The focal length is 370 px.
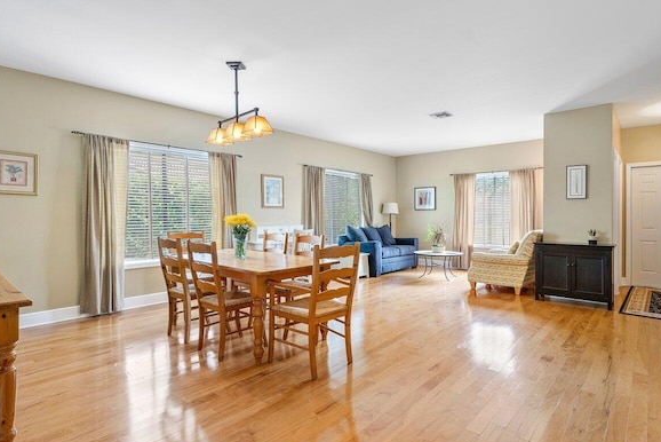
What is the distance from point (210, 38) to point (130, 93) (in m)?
1.99

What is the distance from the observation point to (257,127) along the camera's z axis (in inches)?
128

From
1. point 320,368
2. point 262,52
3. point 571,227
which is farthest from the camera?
point 571,227

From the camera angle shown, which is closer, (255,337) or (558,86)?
(255,337)

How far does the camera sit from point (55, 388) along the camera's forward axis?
8.11 ft

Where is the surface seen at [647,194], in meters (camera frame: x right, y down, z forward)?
(4.96, -0.42, 5.65)

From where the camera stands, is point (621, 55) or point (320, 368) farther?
point (621, 55)

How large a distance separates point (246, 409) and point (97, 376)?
4.21 feet

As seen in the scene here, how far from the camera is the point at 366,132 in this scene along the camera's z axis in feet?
21.5

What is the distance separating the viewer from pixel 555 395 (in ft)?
7.54

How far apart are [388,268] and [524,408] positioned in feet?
16.5

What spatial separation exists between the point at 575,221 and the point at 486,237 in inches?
110

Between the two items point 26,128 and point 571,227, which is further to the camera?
point 571,227

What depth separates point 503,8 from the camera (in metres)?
2.63

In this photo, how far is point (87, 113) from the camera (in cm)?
426

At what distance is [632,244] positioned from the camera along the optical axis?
229 inches

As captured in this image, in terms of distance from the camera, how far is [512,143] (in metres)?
7.39

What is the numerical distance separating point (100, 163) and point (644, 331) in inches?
239

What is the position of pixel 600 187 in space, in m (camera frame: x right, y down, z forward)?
(3.52, -0.44, 4.72)

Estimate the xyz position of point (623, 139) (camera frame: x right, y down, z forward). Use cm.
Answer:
(478, -133, 592)

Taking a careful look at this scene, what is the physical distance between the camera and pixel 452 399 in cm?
228

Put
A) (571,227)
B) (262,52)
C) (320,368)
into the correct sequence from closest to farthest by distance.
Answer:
(320,368) < (262,52) < (571,227)

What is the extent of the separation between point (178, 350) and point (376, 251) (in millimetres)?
4373
